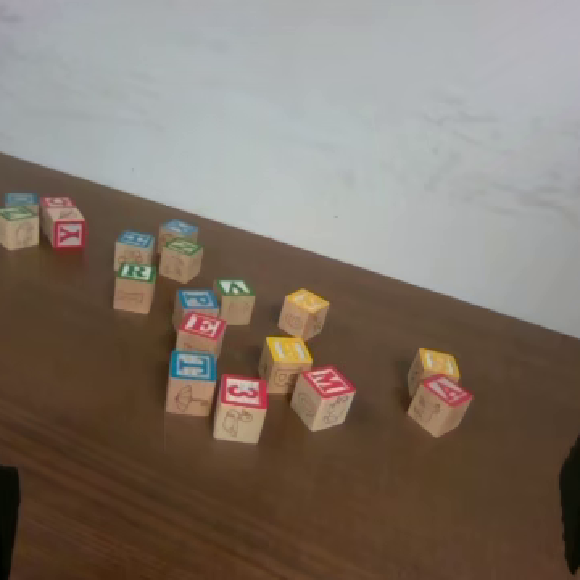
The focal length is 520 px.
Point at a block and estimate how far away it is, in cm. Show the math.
Position in the image: (242, 401)
Endpoints: (237, 440), (244, 377)
Size in the image = √((244 − 237)² + (440 − 377)²) = 63 px
True size ≈ 4.0 cm
Distance from the camera = focal length × true size / size in the image = 520 × 4.0 / 63 = 33.0 cm
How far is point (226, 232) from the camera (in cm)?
63.5
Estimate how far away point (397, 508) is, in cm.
32.2
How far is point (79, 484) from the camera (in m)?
0.288
